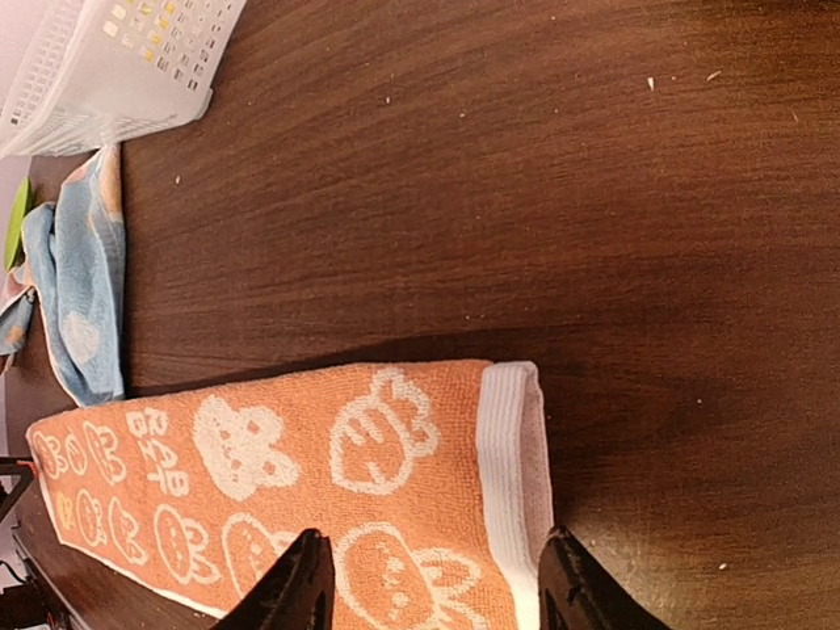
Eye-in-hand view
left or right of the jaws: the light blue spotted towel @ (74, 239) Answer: From the hand's current position, the light blue spotted towel @ (74, 239) is to the left.
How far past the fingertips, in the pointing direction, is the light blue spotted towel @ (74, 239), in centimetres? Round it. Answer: Depth-wise, along the approach, the light blue spotted towel @ (74, 239) lies in front of the fingers by 23 centimetres.
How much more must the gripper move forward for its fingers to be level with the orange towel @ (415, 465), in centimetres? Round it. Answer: Depth-wise, along the approach, the orange towel @ (415, 465) lies in front of the fingers by 4 centimetres.
